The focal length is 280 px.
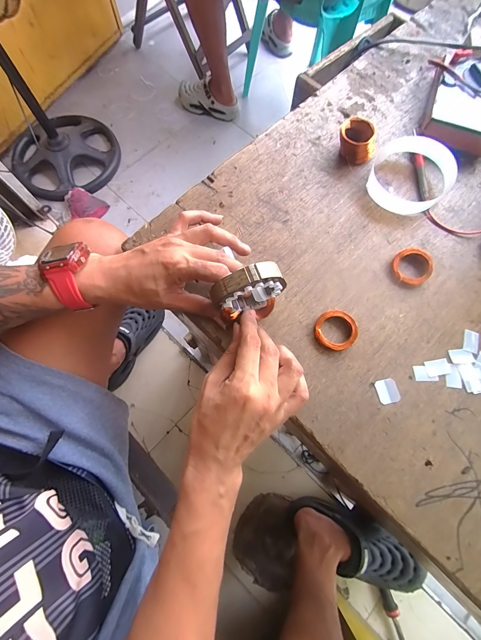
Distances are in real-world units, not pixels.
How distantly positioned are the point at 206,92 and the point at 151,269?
1.312 m

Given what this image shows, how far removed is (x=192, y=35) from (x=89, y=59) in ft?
1.779

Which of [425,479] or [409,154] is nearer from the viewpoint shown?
[425,479]

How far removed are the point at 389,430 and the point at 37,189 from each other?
4.892ft

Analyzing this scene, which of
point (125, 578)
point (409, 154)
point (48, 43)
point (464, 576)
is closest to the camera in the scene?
point (464, 576)

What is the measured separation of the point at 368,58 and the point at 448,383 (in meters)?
0.499

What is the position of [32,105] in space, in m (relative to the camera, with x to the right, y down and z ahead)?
(-0.766, -0.790, 1.044)

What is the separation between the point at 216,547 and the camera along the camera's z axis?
24.9 cm

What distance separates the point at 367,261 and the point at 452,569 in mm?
308

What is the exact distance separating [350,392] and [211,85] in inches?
55.22

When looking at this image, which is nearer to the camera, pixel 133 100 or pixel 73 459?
pixel 73 459

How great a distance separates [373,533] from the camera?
0.586 m

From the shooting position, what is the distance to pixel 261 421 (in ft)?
0.812

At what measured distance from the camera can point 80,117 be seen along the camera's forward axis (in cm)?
125.7

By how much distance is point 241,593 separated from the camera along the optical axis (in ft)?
2.206

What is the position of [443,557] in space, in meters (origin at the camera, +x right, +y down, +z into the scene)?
(0.182, 0.213, 0.254)

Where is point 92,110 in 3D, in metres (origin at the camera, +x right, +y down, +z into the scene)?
(-0.673, -0.957, 1.291)

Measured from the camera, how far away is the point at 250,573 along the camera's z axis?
0.654m

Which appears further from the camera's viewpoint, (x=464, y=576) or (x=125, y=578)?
(x=125, y=578)

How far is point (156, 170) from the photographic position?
4.033 feet

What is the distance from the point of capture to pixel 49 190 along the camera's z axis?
119.0cm

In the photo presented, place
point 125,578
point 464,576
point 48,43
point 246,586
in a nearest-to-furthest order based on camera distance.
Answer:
1. point 464,576
2. point 125,578
3. point 246,586
4. point 48,43

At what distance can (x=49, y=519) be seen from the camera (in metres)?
0.251
